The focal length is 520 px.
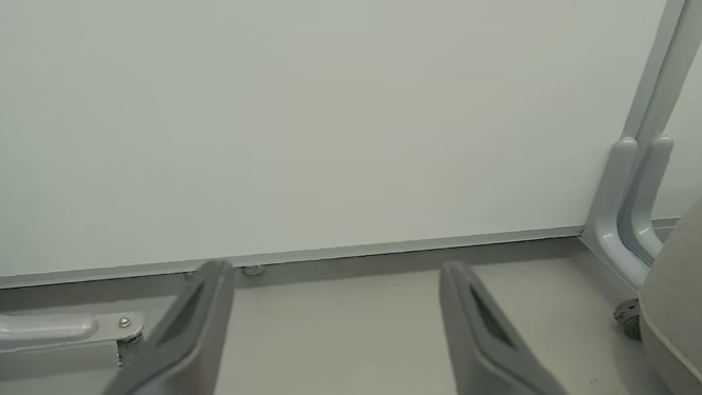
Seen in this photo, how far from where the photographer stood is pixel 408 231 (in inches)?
33.53

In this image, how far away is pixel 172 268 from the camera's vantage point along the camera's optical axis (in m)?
0.793

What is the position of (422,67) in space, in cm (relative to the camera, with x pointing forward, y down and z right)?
(73.1, -16.9, 9.4)

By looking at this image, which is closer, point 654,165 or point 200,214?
point 200,214

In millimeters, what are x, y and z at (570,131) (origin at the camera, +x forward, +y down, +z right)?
(826, -98, 333)

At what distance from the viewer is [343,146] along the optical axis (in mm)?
760

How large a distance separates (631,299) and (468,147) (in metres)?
0.350

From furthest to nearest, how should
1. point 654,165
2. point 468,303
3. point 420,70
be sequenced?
point 654,165, point 420,70, point 468,303

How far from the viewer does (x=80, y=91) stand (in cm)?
65.0

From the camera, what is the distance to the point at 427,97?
2.467ft

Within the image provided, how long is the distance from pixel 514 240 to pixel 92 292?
0.761 meters

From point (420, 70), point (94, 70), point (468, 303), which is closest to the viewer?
point (468, 303)

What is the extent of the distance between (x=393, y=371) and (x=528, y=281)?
12.99 inches

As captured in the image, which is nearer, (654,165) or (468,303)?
(468,303)

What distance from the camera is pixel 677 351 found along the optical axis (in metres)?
0.596

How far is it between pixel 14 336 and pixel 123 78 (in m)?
0.365

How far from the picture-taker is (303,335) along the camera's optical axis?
2.527ft

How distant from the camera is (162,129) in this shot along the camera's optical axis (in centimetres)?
69.2

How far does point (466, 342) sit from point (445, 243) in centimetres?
80.3

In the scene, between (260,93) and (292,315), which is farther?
(292,315)

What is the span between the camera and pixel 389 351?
748 mm

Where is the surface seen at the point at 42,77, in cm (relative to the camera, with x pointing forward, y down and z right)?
(63.2, -14.7, -37.4)

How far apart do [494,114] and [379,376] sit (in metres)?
0.412
